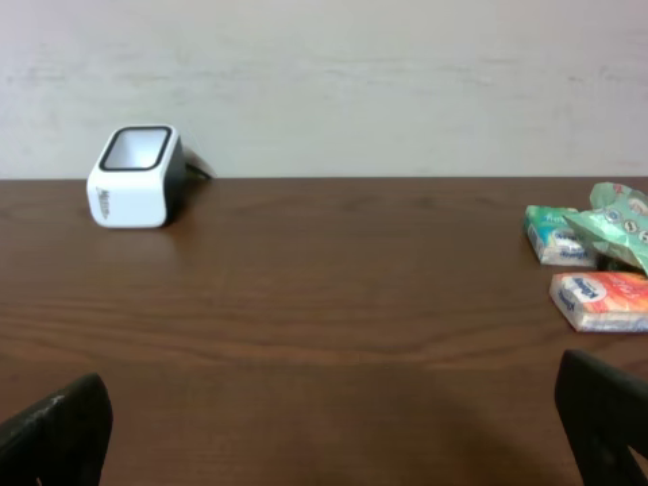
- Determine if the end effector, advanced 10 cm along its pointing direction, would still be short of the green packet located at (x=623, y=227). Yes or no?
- yes
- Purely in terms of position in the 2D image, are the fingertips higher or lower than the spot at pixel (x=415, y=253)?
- lower
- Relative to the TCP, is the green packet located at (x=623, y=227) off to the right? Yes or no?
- yes
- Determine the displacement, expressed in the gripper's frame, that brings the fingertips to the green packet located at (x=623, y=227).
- 25.3 cm to the right / 7.0 cm down / 26.7 cm forward
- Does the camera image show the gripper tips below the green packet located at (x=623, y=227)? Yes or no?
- yes
